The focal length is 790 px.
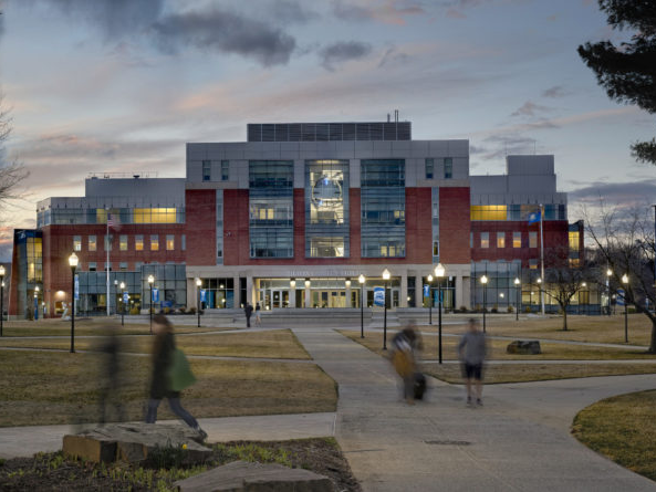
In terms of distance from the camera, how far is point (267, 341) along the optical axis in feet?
156

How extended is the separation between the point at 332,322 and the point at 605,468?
217 ft

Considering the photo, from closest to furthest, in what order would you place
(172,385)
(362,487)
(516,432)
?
(362,487), (172,385), (516,432)

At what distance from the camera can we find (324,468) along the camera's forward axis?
34.4 ft

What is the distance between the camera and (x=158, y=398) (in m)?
12.1

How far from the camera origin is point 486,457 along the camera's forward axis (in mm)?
11950

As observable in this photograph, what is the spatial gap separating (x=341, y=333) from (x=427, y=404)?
39976mm

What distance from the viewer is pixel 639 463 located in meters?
11.6

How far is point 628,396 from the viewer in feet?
66.2

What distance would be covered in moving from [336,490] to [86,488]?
2830 millimetres

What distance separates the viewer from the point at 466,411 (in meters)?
17.5

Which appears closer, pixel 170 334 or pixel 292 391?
pixel 170 334

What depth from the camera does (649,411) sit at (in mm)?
17120

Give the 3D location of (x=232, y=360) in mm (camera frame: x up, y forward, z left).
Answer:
(-4626, 31806, 3828)

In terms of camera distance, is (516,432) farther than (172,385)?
Yes

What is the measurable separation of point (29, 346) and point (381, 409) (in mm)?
25127

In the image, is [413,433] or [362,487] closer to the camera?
[362,487]

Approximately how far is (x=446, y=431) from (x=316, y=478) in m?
6.88

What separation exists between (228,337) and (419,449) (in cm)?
3907

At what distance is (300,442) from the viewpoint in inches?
490

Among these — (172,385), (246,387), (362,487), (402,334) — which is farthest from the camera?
(246,387)

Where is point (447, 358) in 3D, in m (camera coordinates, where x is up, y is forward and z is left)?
(-4.90, 34.49, -5.18)

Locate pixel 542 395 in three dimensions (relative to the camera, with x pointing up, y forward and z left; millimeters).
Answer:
(-3949, 21039, -5672)
